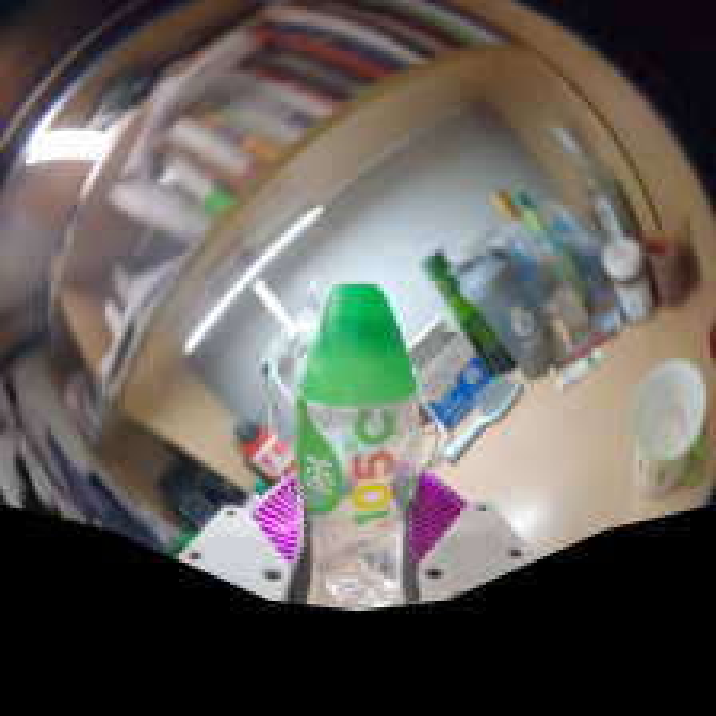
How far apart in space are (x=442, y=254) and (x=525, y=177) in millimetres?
416

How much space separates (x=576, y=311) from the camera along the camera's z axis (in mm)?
321

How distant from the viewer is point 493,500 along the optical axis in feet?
0.917

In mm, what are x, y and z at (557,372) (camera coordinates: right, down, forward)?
(312, 24, 356)

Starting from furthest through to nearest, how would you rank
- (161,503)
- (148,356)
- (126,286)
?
(161,503)
(126,286)
(148,356)

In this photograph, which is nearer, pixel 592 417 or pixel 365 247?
pixel 592 417

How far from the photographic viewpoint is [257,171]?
0.264 metres

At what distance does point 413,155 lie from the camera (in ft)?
1.737

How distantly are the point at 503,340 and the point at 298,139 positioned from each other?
1.262ft

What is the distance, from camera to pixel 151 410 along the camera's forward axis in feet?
1.520

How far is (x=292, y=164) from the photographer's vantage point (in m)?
0.246

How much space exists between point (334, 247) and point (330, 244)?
11mm

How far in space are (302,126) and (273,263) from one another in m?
0.428

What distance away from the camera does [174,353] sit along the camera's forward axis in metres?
0.496

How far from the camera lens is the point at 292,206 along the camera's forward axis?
0.362 meters

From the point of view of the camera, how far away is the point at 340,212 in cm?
59.9

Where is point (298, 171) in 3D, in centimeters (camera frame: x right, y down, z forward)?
(-7.0, -22.0, 27.2)

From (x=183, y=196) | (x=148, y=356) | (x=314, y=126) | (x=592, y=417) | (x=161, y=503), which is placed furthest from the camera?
(x=161, y=503)

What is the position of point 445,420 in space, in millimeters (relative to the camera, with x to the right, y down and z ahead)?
(147, 107, 447)

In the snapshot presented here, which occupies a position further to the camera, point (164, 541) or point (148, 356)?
point (164, 541)

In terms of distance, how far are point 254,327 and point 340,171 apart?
0.469 metres

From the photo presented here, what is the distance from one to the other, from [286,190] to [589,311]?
518 millimetres
